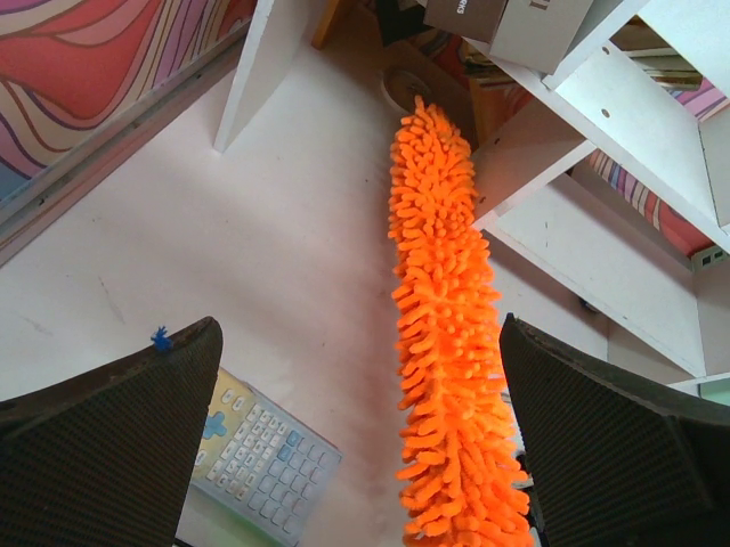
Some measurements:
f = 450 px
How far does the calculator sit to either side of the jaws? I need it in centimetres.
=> 7.6 left
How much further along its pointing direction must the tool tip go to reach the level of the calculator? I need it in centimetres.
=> 2.5
